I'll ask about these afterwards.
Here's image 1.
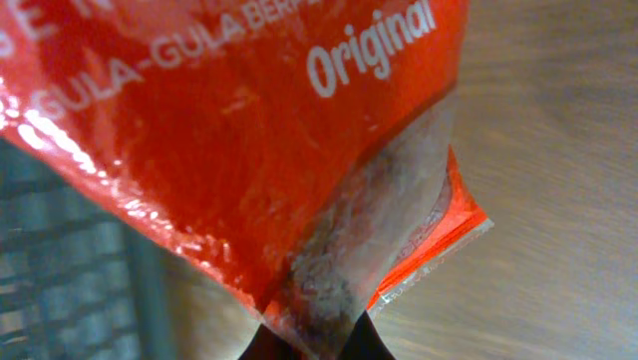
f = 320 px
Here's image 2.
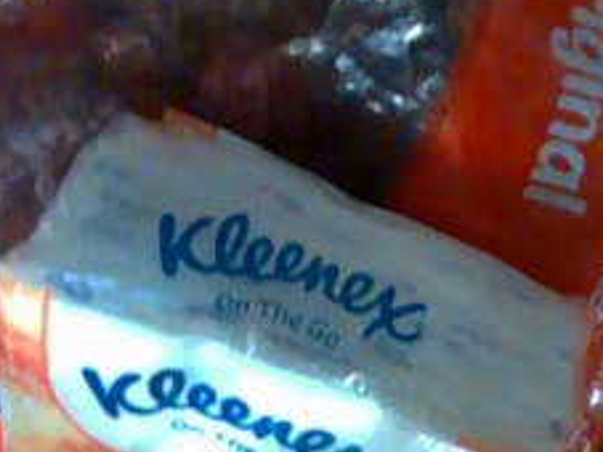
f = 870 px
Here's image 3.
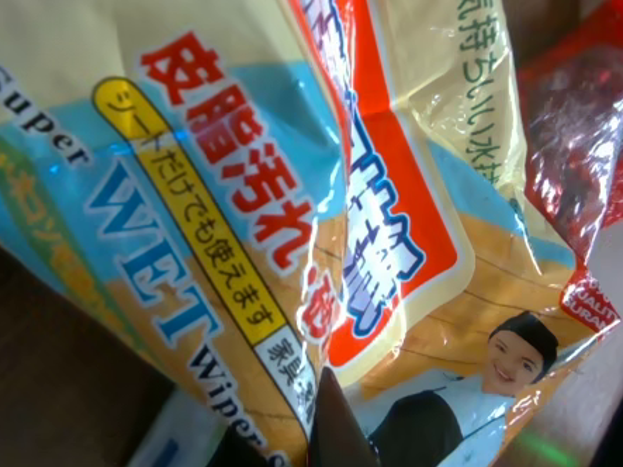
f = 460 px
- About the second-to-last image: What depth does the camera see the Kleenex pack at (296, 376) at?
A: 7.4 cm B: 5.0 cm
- A: 7.4 cm
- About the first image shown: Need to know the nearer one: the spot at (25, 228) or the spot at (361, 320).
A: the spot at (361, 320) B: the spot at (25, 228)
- A: the spot at (361, 320)
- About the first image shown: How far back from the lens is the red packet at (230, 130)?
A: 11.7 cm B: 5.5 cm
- B: 5.5 cm
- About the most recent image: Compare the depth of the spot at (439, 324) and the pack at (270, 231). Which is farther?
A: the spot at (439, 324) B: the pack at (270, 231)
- A: the spot at (439, 324)
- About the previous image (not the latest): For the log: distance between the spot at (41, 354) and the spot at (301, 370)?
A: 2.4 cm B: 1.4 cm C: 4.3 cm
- A: 2.4 cm
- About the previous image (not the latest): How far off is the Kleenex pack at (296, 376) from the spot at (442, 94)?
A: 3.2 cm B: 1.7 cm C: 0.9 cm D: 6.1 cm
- A: 3.2 cm
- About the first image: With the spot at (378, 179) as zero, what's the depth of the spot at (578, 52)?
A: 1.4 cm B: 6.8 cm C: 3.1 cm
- B: 6.8 cm
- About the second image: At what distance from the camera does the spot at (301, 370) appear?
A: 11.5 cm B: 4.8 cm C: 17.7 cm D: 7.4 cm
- D: 7.4 cm
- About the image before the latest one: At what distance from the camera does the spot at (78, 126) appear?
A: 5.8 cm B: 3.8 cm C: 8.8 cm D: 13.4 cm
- C: 8.8 cm
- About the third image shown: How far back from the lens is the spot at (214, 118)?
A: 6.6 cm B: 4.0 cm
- A: 6.6 cm
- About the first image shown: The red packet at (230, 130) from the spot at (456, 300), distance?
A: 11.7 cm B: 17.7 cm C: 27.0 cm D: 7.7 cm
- B: 17.7 cm
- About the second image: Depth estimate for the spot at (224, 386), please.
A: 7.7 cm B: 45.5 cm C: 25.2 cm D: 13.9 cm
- A: 7.7 cm
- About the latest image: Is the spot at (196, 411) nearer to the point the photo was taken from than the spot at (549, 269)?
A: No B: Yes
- B: Yes
